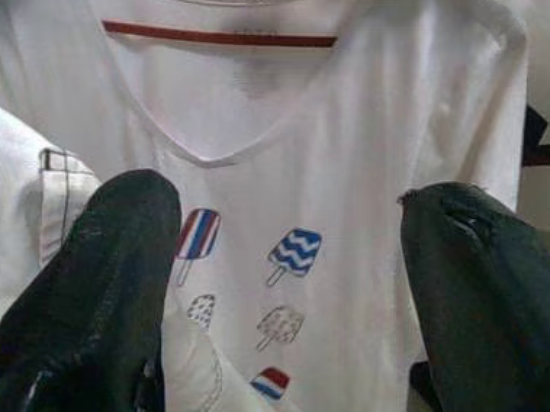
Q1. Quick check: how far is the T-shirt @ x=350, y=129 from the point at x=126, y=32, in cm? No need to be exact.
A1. Roughly 16 centimeters.

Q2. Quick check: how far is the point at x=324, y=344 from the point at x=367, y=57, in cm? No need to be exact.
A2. Roughly 24 centimeters.

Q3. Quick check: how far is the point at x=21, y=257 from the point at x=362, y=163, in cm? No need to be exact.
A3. Roughly 22 centimeters.

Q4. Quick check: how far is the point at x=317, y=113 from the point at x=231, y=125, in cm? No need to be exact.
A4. Roughly 6 centimeters.

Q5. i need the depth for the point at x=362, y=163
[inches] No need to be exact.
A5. Roughly 15 inches.

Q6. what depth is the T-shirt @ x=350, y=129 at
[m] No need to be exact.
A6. Roughly 0.38 meters.

